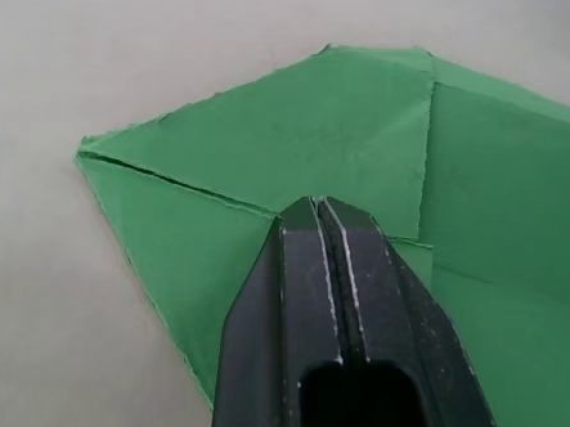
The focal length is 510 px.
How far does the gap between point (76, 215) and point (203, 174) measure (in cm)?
2.8

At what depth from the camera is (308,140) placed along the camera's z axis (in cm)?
11.5

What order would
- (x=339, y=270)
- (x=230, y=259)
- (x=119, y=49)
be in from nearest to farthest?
(x=339, y=270) → (x=230, y=259) → (x=119, y=49)

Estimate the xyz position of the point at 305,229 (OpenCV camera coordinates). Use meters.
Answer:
(0.003, 0.002, 0.072)

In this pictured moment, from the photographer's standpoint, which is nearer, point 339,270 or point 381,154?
point 339,270

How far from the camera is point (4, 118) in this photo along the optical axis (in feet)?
0.379

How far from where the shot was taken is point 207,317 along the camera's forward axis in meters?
0.088

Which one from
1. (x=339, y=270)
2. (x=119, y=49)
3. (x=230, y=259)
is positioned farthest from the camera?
(x=119, y=49)

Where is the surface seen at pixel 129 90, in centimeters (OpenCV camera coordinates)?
(-3.9, -3.0, 12.3)

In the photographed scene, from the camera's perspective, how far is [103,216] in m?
0.103

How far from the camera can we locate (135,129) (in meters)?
0.110

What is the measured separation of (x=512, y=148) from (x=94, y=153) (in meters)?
0.096

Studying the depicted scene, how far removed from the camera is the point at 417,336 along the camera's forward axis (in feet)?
0.205

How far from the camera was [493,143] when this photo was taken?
4.73 inches

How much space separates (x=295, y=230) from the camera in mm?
71

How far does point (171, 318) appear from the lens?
9.0cm

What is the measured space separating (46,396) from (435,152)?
9.3 centimetres

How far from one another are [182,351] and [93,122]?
0.196 feet

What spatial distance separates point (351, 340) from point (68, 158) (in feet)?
0.261

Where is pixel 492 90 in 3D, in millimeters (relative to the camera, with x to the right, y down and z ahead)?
(54, -32, 129)

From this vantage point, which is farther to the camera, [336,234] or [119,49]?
[119,49]

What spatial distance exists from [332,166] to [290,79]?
2.7 centimetres

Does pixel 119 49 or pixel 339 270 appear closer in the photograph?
pixel 339 270
